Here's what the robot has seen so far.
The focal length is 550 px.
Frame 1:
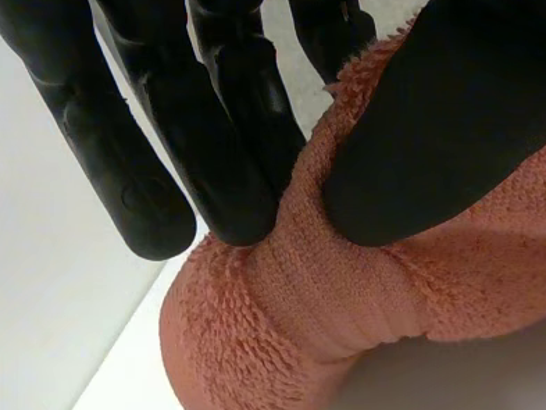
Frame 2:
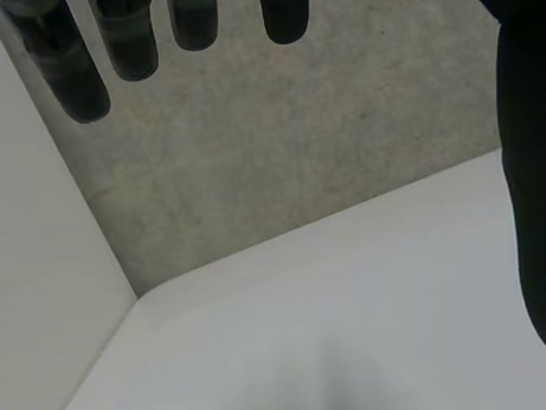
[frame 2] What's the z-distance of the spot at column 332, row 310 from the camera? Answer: about 42.8 centimeters
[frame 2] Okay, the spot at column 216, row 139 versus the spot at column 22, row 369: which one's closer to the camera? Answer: the spot at column 22, row 369
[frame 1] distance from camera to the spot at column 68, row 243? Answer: about 43.7 centimeters
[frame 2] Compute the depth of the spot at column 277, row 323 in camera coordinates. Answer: about 44.6 centimeters
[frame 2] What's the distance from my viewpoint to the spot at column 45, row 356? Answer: about 47.1 centimeters
